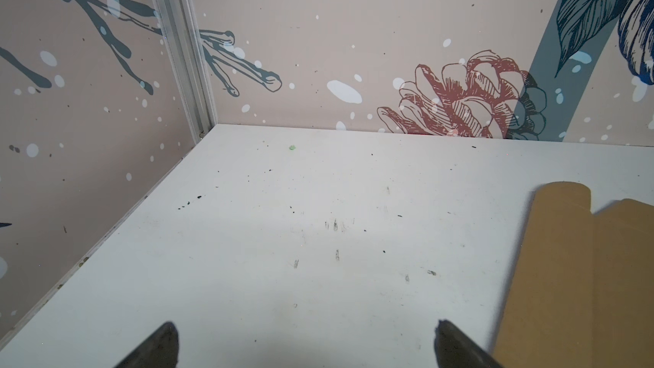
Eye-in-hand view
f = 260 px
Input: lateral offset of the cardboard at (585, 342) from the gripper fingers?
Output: right 20.2cm
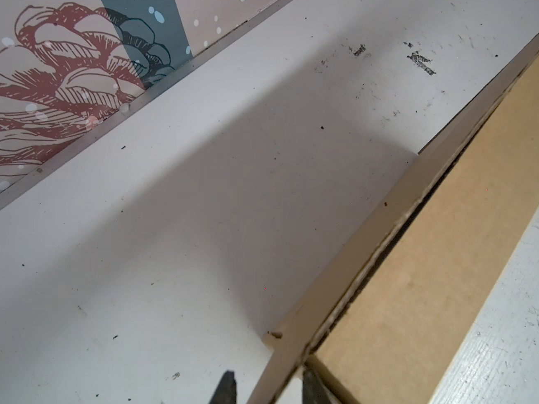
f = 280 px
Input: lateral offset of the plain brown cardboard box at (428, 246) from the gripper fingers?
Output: right 7.9cm
